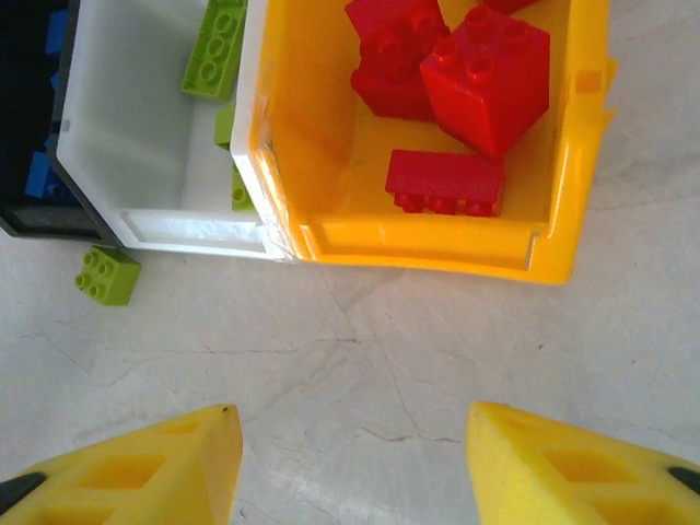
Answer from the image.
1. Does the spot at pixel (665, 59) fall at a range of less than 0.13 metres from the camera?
no
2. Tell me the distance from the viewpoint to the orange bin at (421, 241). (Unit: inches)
Around 7.0 inches.
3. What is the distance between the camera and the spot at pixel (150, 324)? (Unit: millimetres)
Roughly 288 millimetres.
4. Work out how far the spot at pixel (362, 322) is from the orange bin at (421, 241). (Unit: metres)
The distance is about 0.068 metres.
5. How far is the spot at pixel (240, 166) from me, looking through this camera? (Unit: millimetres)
Depth: 178 millimetres.
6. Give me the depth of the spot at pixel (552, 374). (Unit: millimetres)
Roughly 189 millimetres from the viewpoint.
